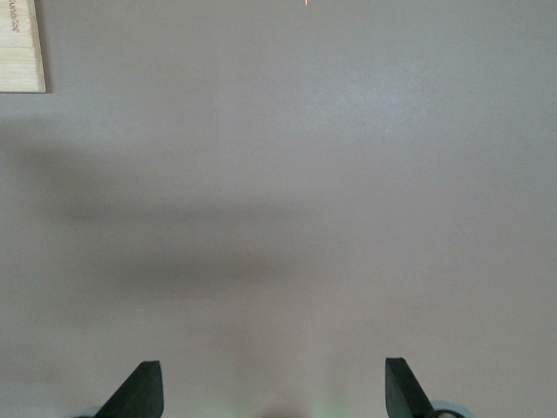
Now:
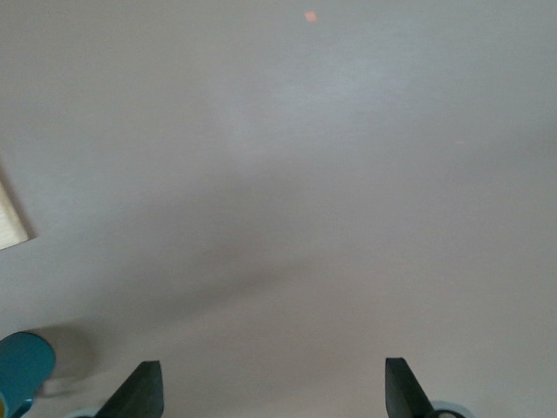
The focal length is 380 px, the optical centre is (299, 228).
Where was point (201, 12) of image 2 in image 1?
out of view
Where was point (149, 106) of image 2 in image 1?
[170, 25]
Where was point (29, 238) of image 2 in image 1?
[46, 92]
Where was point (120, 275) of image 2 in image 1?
[104, 144]
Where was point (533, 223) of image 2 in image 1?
[424, 212]
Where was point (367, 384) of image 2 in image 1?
[263, 297]
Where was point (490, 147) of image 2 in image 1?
[407, 143]
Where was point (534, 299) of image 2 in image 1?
[409, 273]
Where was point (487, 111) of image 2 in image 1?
[413, 115]
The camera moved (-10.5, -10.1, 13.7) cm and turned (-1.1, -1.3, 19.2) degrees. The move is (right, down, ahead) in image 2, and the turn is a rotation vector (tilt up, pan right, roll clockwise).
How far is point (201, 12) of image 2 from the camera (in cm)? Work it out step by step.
Same point in image 1: out of view, so can't triangulate
Depth by eye ≈ 42.0 cm
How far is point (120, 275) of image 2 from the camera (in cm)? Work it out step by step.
Same point in image 1: (104, 144)
Lens distortion: small
Without the rotation = (104, 144) rotated by (1.1, 1.3, -19.2) degrees = (96, 204)
Parallax in y = 204 - 275 = -71 px
Pixels from centre = 204 - 228 = -24 px
Depth = (focal length * move down - pixels from centre * move ahead) / parallax = (380 * (-10.1) - (-24) * 13.7) / (-71) = (-3838 - (-328.8)) / (-71) = -3509.2 / (-71) = 49.4 cm
